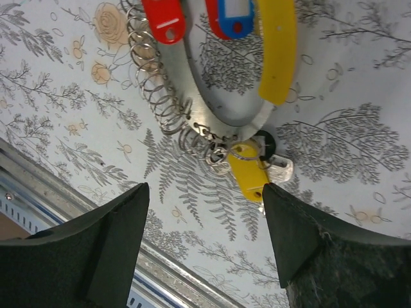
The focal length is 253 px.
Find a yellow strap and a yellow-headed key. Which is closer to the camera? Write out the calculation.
Yellow strap: pixel (277, 52), depth ≈ 13.4 cm
Yellow-headed key: pixel (247, 176), depth ≈ 18.0 cm
Depths: 13.4 < 18.0
Answer: yellow strap
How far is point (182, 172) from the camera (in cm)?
21.1
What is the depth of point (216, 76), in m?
0.169
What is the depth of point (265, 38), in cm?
13.4
